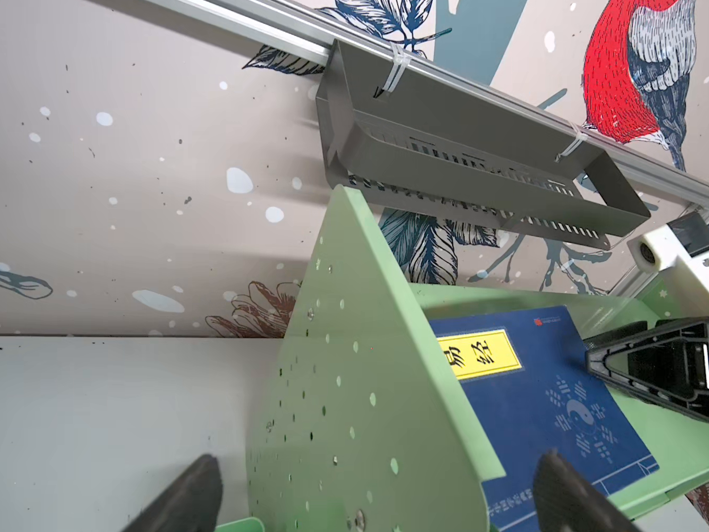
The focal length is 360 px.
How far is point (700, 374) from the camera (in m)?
0.243
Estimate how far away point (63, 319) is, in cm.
46.1
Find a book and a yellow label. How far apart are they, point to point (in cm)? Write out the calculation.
Book: pixel (543, 407), depth ≈ 25.3 cm
Yellow label: pixel (480, 354), depth ≈ 26.2 cm
Difference across the image ≈ 5.4 cm
Depth difference = 26.2 - 25.3 = 0.9 cm
Straight-line distance = √(difference across the image² + depth difference²) = √(5.4² + 0.9²) = 5.5 cm
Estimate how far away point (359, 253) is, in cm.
20.2
